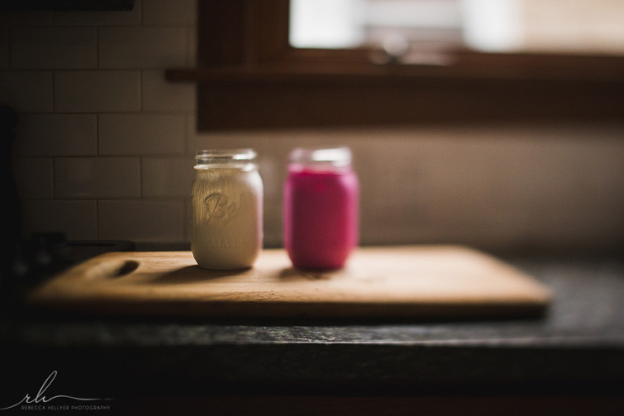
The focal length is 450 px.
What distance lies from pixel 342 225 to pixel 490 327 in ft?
0.79

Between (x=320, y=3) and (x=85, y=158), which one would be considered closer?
(x=85, y=158)

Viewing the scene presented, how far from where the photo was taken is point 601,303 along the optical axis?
576 millimetres

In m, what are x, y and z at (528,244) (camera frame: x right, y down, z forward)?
(0.44, 0.08, 0.93)

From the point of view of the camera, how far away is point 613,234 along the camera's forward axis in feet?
3.11

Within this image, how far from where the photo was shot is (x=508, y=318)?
53 centimetres

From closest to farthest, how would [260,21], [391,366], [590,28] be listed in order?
[391,366]
[260,21]
[590,28]

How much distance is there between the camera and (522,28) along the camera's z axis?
1.36 m

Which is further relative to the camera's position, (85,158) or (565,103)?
(565,103)

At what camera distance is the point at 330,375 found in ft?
1.51

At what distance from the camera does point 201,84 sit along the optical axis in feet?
2.12

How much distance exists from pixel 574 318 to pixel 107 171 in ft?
1.82

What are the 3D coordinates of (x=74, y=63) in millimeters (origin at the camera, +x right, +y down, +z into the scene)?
(-262, -159, 500)

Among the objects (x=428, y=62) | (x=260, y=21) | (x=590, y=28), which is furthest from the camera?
(x=590, y=28)

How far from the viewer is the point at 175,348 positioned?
45cm

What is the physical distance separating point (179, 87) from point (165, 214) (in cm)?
17

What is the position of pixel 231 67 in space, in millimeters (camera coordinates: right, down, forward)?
(-120, -211, 680)

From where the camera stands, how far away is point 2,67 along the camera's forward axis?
0.49 meters

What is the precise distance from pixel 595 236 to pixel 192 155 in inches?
32.9

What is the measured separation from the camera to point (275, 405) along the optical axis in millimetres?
458

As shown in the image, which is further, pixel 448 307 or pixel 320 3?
pixel 320 3

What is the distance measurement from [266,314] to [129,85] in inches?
12.1

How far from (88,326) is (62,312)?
0.03 m
